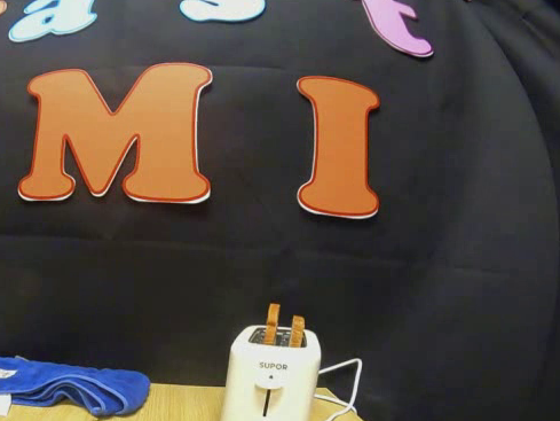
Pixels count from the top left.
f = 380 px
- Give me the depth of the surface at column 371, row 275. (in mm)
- Somewhere near 634 millimeters.
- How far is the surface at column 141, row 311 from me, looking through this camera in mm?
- Roughly 588 millimeters from the viewpoint.
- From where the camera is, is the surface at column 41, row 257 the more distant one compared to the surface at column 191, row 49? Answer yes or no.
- no
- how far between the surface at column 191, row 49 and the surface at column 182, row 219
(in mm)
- It's about 388 millimeters.
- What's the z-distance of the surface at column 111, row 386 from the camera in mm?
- 463 millimeters, roughly.
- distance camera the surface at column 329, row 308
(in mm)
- 631 millimeters.
